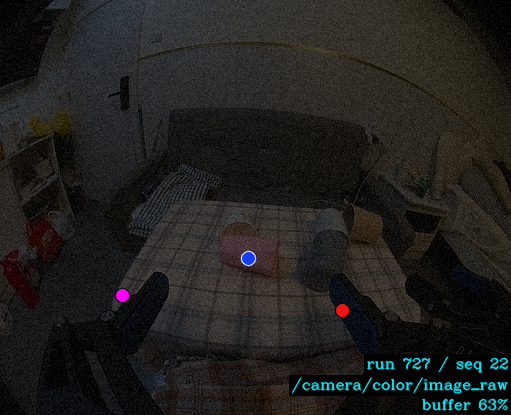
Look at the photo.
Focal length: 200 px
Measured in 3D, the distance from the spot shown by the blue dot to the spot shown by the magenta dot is 225 millimeters.
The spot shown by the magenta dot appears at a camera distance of 249 millimeters.
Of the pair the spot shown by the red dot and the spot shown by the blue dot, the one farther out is the spot shown by the blue dot.
